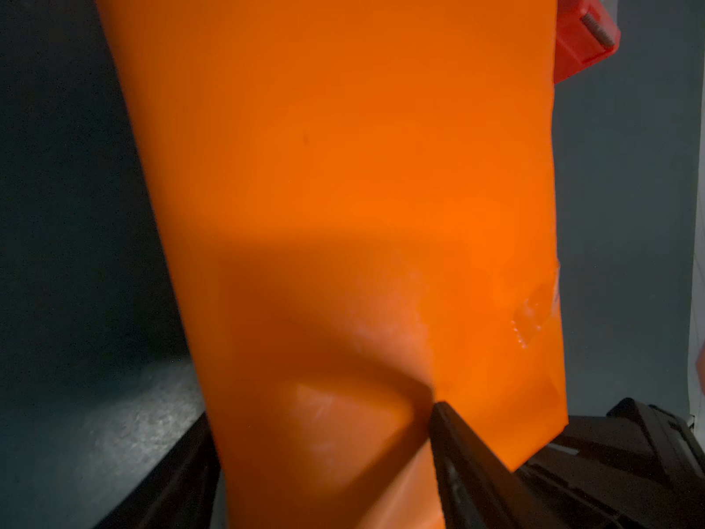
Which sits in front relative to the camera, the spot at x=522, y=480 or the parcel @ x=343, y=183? the parcel @ x=343, y=183
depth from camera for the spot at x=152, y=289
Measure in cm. 11.4 cm
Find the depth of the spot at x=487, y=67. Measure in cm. 8.5 cm
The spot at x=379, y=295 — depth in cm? 7.5 cm
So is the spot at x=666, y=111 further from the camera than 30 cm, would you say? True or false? true
